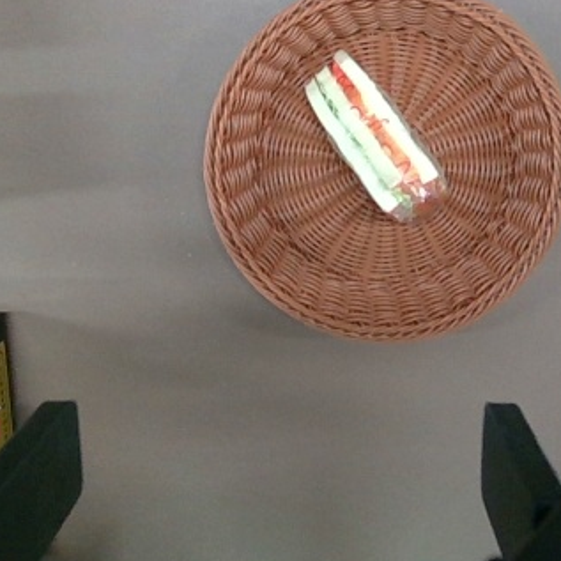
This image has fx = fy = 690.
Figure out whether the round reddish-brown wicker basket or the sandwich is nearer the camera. the sandwich
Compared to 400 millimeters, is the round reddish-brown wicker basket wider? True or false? false
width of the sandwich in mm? 50 millimeters
